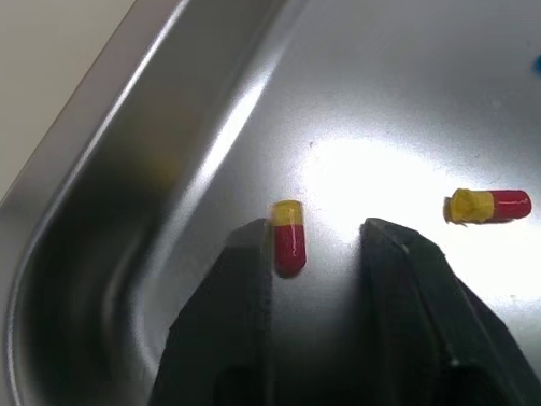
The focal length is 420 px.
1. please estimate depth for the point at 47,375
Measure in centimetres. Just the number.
7.8
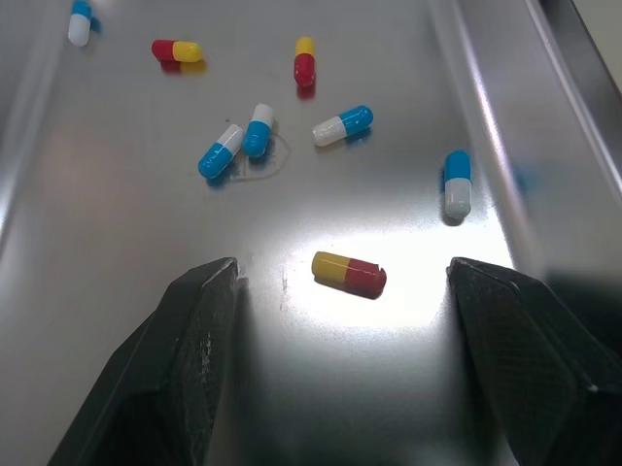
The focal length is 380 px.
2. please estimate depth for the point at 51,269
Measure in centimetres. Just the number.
12.0
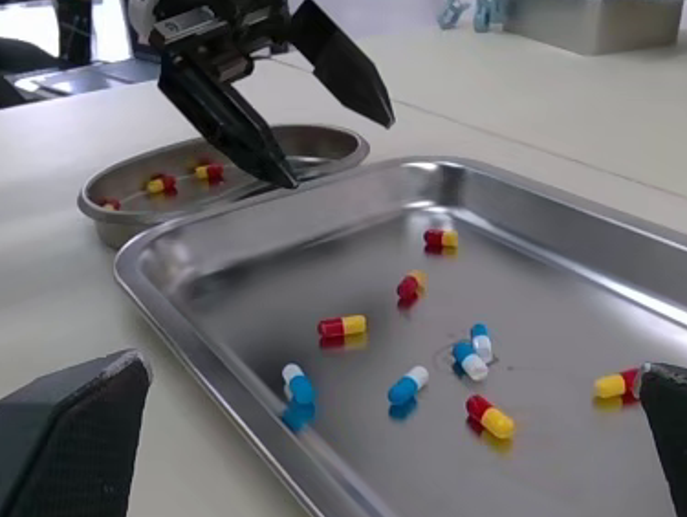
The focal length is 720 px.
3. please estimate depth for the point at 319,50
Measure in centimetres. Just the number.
36.3
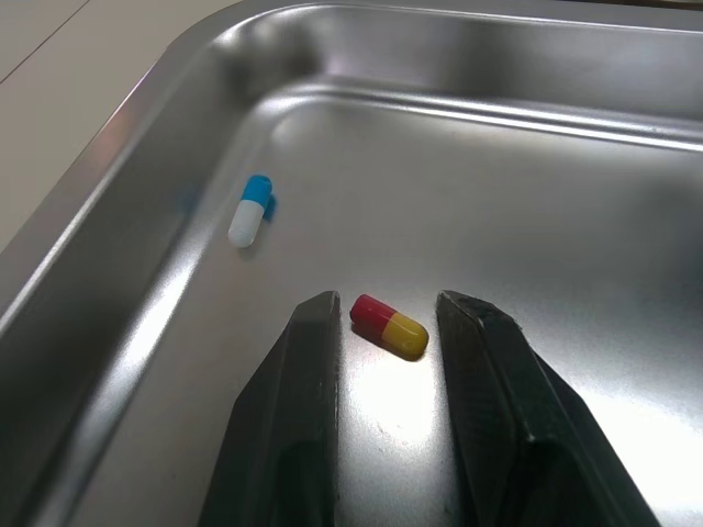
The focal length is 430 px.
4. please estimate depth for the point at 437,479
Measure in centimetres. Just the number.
8.5
